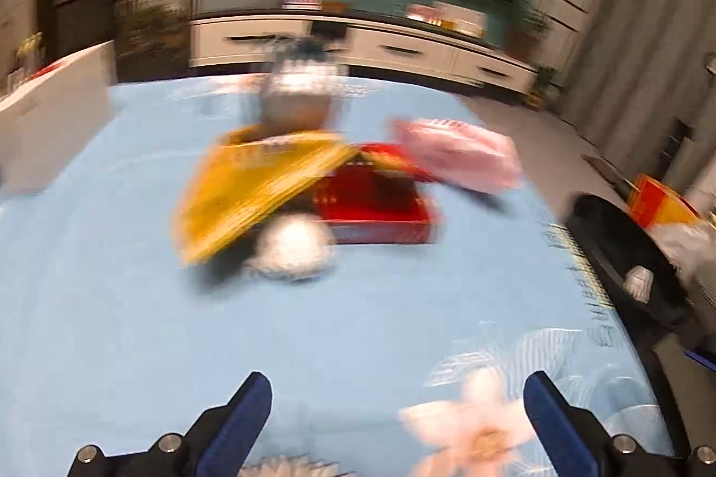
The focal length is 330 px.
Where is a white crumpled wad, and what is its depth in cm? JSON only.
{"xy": [294, 249], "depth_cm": 19.2}
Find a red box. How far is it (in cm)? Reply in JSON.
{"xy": [380, 208], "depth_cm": 23.4}
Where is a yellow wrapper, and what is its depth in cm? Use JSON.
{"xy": [248, 186], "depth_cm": 16.4}
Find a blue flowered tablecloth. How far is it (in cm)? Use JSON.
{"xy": [113, 316], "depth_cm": 15.5}
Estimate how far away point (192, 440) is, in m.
0.066
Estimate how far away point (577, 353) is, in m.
0.226
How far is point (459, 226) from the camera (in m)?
0.281
